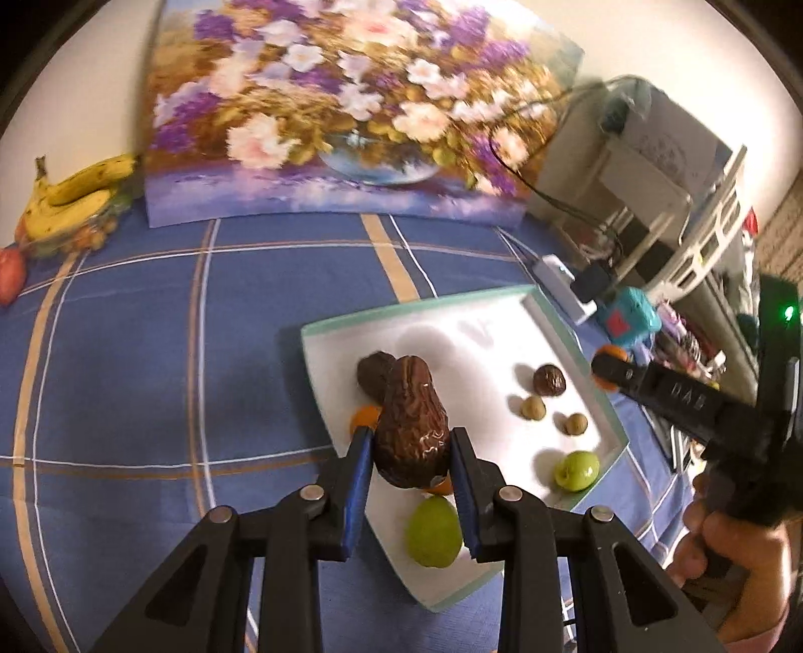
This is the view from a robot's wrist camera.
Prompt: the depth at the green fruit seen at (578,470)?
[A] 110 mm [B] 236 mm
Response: B

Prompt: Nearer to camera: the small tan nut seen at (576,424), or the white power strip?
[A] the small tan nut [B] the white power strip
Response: A

